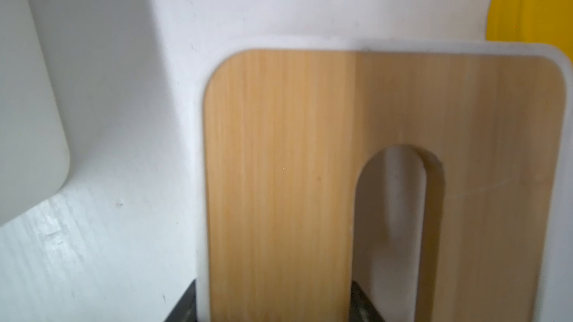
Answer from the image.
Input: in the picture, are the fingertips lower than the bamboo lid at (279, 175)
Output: yes
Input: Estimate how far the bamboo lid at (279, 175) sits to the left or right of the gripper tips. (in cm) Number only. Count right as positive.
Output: 0.2
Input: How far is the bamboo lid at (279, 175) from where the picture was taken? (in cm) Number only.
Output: 6.9
